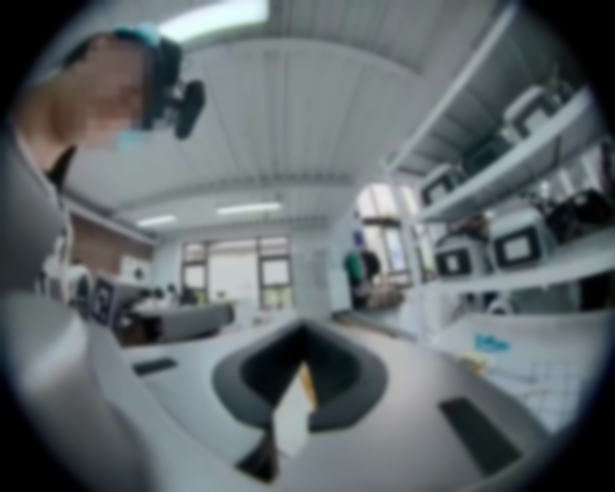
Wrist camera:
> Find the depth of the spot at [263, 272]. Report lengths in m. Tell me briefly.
It's roughly 3.79m from the lens.
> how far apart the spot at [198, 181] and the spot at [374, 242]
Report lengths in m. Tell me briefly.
Around 4.40m, point to point.
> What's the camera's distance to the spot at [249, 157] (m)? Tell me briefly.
Depth: 1.71m.
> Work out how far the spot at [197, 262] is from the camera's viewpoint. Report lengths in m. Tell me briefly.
It's about 3.59m away.
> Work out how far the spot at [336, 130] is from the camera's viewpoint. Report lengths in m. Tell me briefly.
Roughly 1.48m from the viewpoint.
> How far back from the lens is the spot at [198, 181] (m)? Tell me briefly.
It's about 1.90m away.
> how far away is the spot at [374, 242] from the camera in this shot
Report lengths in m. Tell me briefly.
4.07m, roughly.
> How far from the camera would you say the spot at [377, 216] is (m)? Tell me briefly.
The depth is 4.31m.
